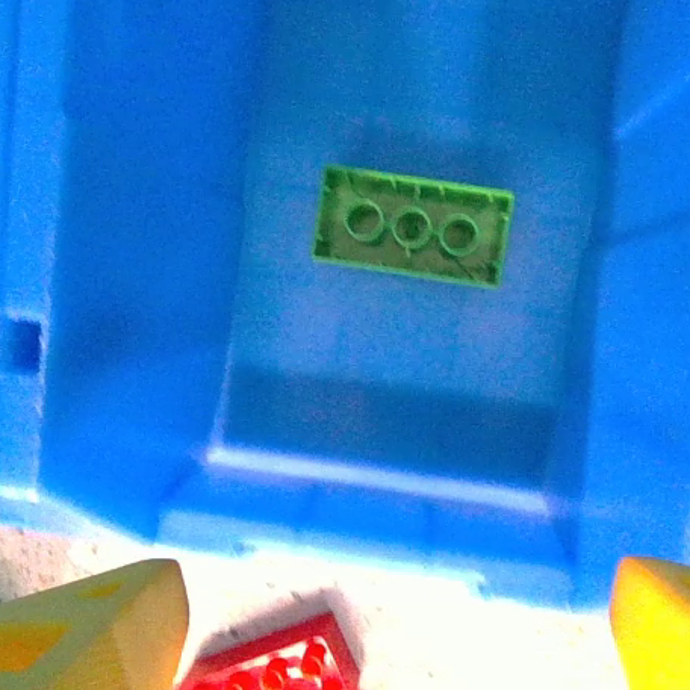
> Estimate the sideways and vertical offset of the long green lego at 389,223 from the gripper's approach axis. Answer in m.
0.002 left, 0.028 up
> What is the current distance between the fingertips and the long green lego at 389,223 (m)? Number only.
0.135
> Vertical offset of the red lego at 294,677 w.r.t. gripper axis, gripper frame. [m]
0.131 down
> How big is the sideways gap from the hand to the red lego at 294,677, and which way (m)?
0.038 left
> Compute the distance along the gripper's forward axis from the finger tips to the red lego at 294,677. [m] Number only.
0.080
